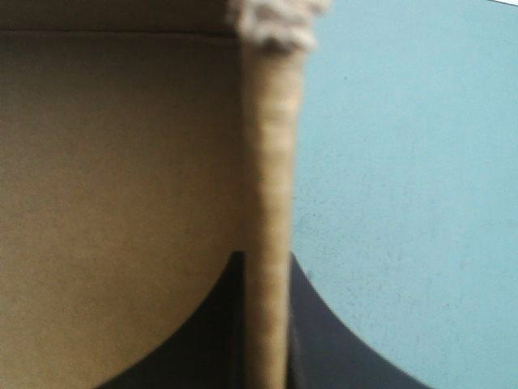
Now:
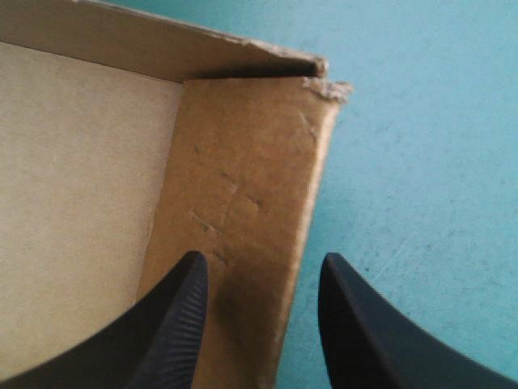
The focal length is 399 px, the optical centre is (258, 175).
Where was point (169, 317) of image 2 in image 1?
on the gripper
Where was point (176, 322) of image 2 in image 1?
on the gripper
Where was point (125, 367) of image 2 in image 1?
on the gripper
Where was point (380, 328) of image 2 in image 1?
on the gripper
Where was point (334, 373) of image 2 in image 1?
on the gripper
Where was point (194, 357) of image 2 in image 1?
on the gripper
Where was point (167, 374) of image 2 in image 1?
on the gripper
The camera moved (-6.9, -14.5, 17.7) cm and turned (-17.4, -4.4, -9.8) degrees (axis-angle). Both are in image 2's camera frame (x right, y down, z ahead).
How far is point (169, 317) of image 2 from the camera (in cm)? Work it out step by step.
Same point in image 1: it moves with the camera, so can't triangulate
Depth: about 8.2 cm
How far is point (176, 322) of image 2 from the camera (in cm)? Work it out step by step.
Same point in image 1: it moves with the camera, so can't triangulate
Depth: about 8.5 cm
